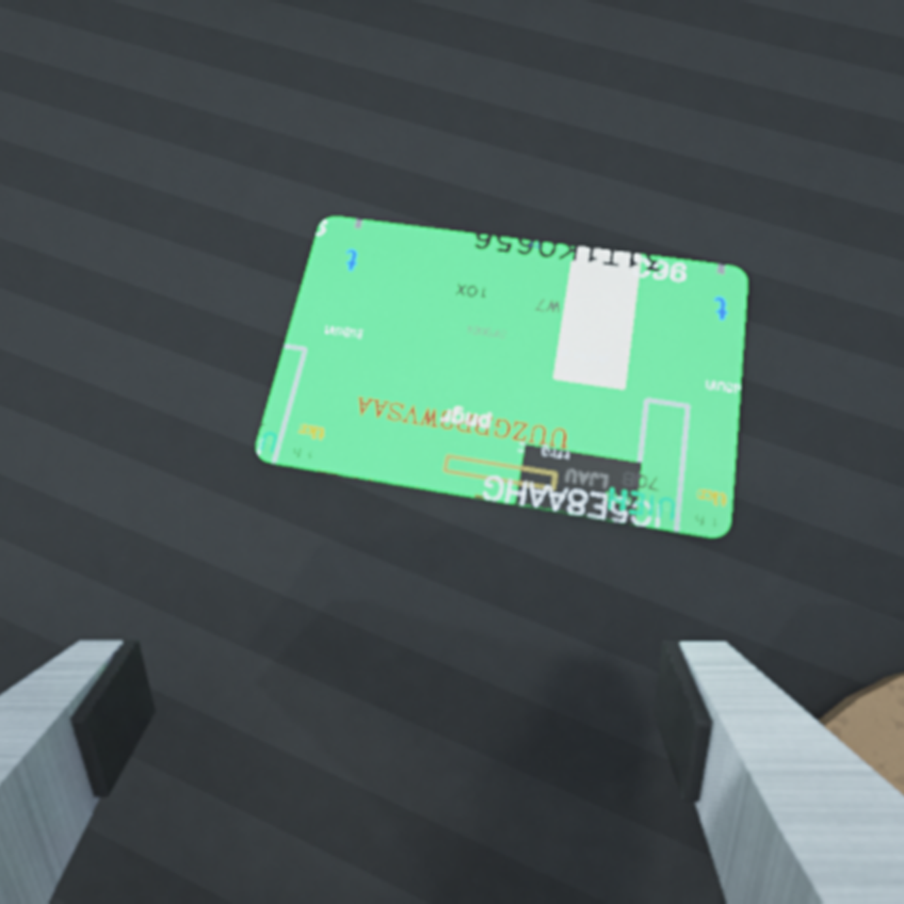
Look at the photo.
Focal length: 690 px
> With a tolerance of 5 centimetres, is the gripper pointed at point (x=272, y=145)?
no
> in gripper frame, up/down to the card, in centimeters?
Should be 3.1 centimetres up.
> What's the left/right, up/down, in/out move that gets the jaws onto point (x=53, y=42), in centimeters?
The fingertips need to go 9.0 centimetres to the left, 9.4 centimetres up and 11.0 centimetres forward.
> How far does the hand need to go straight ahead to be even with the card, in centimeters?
About 4.7 centimetres, forward only.
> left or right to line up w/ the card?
The card? right.
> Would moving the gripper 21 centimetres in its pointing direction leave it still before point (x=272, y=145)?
no
